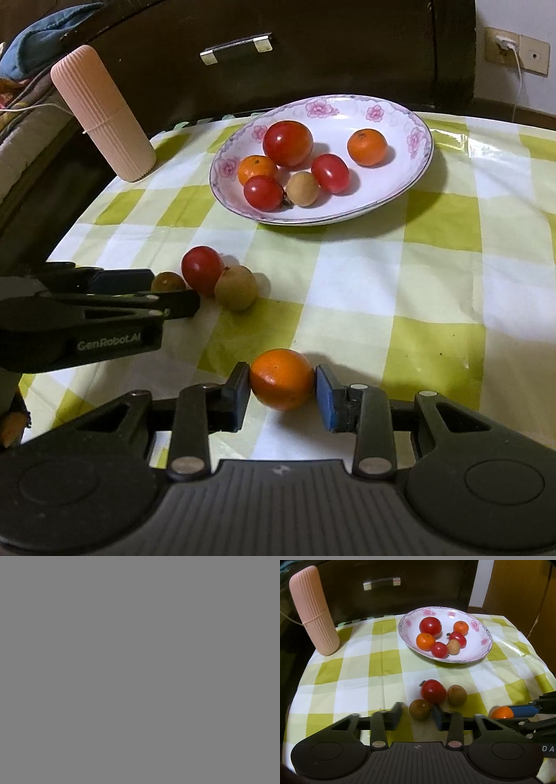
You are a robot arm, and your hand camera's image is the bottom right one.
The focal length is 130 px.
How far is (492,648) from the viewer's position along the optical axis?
0.249 metres

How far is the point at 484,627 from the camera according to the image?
0.237 metres

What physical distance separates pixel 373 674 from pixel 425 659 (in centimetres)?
9.1

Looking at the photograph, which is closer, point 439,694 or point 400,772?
point 400,772

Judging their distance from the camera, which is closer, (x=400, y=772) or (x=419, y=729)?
(x=400, y=772)

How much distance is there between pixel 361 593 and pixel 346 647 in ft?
0.511

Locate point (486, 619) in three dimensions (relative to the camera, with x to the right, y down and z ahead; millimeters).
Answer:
(199, -163, 307)

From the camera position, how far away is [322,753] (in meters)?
0.044

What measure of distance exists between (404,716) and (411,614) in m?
0.211

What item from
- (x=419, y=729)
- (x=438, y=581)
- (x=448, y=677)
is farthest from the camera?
(x=438, y=581)

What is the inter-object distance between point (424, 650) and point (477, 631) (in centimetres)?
13.5

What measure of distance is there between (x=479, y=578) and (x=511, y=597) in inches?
10.31

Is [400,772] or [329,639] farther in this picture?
[329,639]

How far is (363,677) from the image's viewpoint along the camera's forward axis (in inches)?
7.77

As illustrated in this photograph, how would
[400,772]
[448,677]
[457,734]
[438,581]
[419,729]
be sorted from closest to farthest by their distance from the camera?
1. [400,772]
2. [457,734]
3. [419,729]
4. [448,677]
5. [438,581]

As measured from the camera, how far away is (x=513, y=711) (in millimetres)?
140

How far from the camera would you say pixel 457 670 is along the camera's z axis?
21.2 centimetres

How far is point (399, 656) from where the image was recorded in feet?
0.744

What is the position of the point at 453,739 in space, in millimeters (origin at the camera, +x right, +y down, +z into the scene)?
(20, 35, 64)

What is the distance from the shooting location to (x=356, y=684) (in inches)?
7.44

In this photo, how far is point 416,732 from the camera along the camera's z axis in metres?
0.151

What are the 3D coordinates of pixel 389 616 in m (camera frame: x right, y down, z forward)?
(-0.073, -0.158, 0.308)

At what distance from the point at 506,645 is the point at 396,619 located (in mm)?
282
